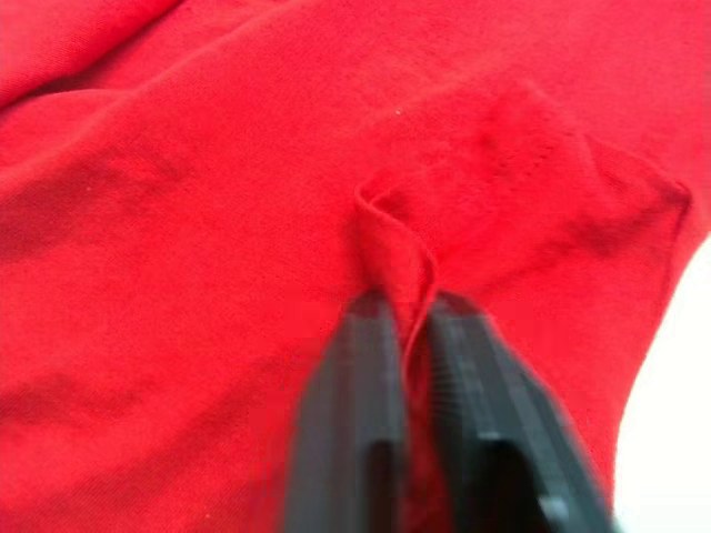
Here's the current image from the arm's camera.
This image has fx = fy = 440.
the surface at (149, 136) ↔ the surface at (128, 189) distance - 1.4 centimeters
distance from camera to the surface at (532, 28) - 11.7 centimeters
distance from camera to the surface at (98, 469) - 8.9 centimeters
